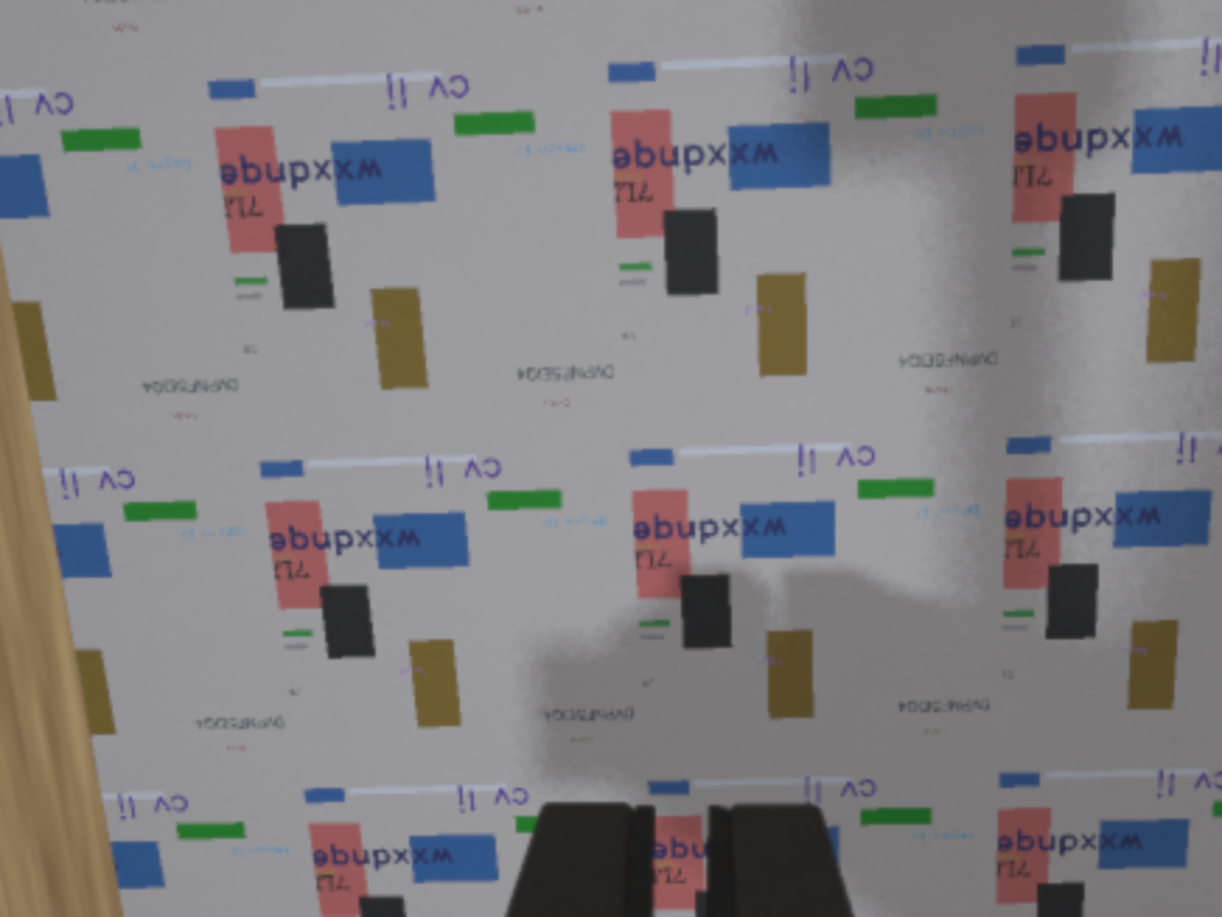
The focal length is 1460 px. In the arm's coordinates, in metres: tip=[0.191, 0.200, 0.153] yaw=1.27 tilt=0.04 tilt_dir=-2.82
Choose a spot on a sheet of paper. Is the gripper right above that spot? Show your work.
Sheet of paper: at (716, 402)
Going straight down, the gripper lands at: (696, 561)
Error right in the image ≈ 0.002 m
Error up in the image ≈ 0.026 m
Image right, in the arm's axes = (cos(yaw), sin(yaw)) = (cos(1.27), sin(1.27)) = (0.296, 0.955)
Image up, in the arm's axes = (-sin(yaw), cos(yaw)) = (-0.955, 0.296)
Move = error right × image right + error up × image up = 0.002 × (0.296, 0.955) + 0.026 × (-0.955, 0.296) = (-0.024, 0.010) m
Goal = tip + move = (0.191, 0.200) + (-0.024, 0.010) = (0.167, 0.210) m
Length of the move = √((-0.024)² + 0.010²) = 0.026 m
Lined up (within 0.02 m)? 0.026 ≥ 0.02, so no
